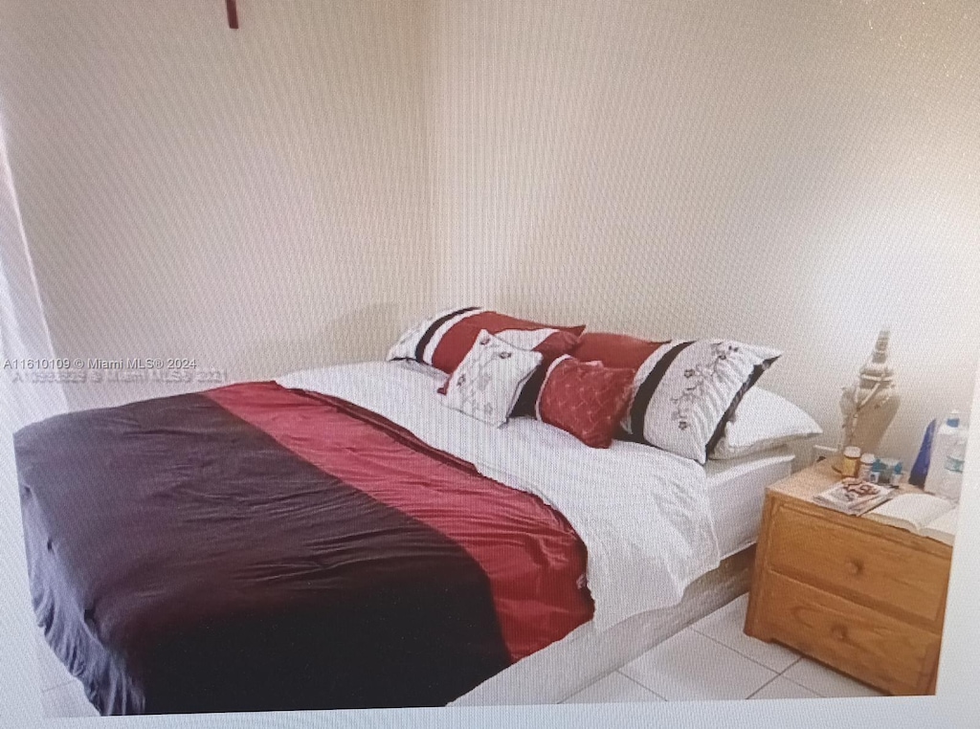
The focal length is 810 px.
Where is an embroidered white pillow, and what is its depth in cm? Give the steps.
Location: (693, 392)
Opposite edges: (632, 437), (768, 347)
Apparent size = √((768 − 632)² + (437 − 347)²) = 163 px
Real size ≈ 50.2 cm
Distance = focal length × real size / apparent size = 810 × 50.2 / 163 = 249.5 cm
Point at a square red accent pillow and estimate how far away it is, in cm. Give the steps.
Location: (585, 399)
Opposite edges: (541, 391), (626, 407)
Apparent size = √((626 − 541)² + (407 − 391)²) = 86 px
Real size ≈ 28.1 cm
Distance = focal length × real size / apparent size = 810 × 28.1 / 86 = 264.7 cm
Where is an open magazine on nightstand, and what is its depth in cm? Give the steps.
Location: (921, 516)
Opposite edges: (868, 512), (955, 521)
Apparent size = √((955 − 868)² + (521 − 512)²) = 87 px
Real size ≈ 22.9 cm
Distance = focal length × real size / apparent size = 810 × 22.9 / 87 = 213.2 cm
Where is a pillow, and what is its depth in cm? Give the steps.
Location: (463, 330)
Opposite edges: (391, 348), (583, 328)
Apparent size = √((583 − 391)² + (348 − 328)²) = 193 px
Real size ≈ 63.8 cm
Distance = focal length × real size / apparent size = 810 × 63.8 / 193 = 267.8 cm
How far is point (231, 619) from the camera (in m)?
1.718
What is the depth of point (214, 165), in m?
1.756
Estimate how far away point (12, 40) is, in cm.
154.9
